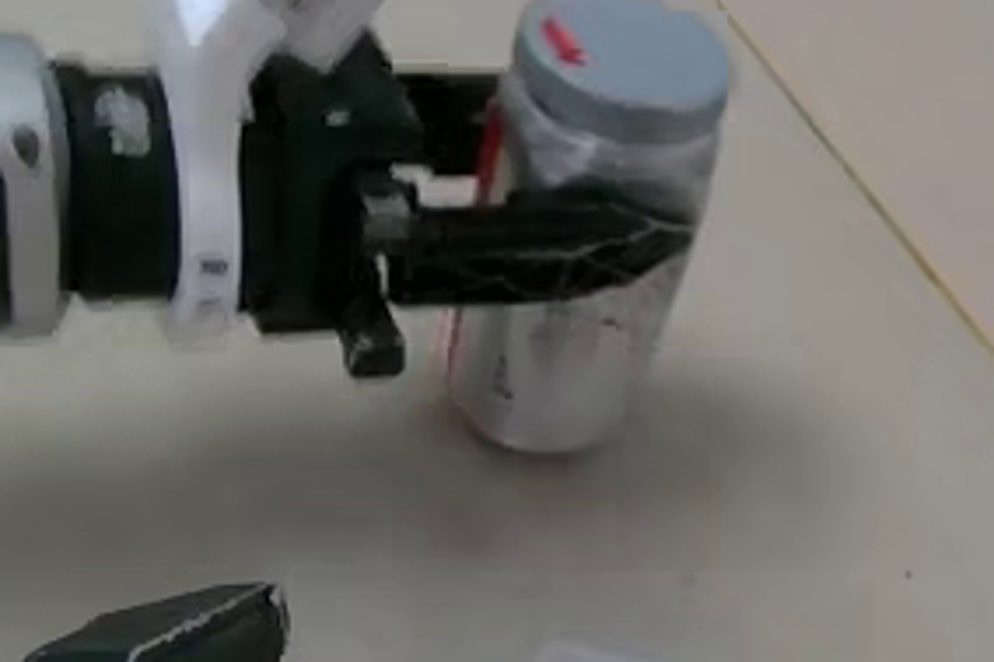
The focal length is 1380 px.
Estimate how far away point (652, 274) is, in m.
0.318
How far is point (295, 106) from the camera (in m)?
0.265
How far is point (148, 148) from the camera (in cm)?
26.3
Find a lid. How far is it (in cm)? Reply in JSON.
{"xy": [628, 68], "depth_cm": 29.6}
